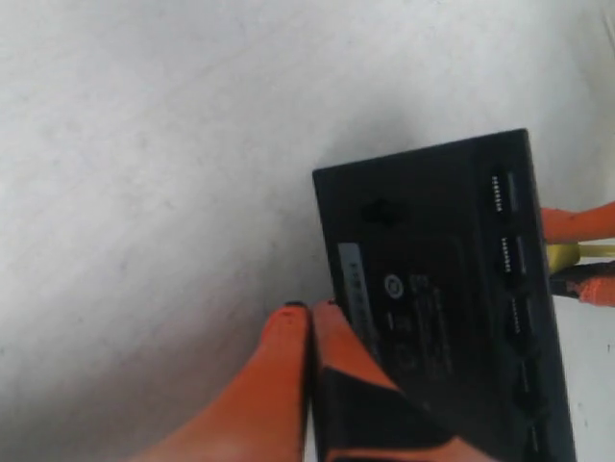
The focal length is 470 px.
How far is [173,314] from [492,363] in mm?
70

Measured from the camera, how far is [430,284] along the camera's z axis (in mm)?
104

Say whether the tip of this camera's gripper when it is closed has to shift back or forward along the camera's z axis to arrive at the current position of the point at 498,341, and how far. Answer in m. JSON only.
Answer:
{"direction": "back", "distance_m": 0.026}

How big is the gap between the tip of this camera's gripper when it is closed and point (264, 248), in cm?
2.6

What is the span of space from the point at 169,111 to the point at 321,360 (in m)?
0.067

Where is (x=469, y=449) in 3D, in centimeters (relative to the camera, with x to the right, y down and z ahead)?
(2.2, 3.2, 6.3)

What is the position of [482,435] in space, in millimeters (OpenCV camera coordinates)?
(36, 46, 98)

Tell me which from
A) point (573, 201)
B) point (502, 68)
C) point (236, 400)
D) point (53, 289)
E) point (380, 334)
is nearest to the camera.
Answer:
point (236, 400)

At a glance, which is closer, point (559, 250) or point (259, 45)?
point (259, 45)

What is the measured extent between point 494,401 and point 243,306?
0.061 meters

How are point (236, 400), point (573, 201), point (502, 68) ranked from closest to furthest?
point (236, 400) < point (502, 68) < point (573, 201)

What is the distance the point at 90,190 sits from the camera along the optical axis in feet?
0.335

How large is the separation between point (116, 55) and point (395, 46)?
0.090m

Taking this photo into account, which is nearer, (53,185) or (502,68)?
(53,185)

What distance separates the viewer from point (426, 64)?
0.544 ft

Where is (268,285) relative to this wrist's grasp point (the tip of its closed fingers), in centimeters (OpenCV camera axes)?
(-1.2, -1.2, 0.6)

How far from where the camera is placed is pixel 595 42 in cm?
23.8

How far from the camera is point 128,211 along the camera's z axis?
106mm

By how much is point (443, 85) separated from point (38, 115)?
0.129 meters

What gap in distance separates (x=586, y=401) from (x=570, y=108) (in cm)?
13.2

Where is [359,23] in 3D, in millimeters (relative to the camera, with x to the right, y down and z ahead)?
(17, -58, 149)

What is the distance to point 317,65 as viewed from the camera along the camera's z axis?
0.139m

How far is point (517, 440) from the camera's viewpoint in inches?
3.69

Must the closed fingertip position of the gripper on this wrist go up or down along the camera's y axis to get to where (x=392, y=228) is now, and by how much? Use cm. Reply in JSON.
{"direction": "up", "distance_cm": 2.7}

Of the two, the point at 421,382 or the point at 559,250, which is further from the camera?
the point at 559,250

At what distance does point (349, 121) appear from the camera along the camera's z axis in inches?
5.68

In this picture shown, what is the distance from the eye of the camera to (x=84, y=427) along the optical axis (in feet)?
0.324
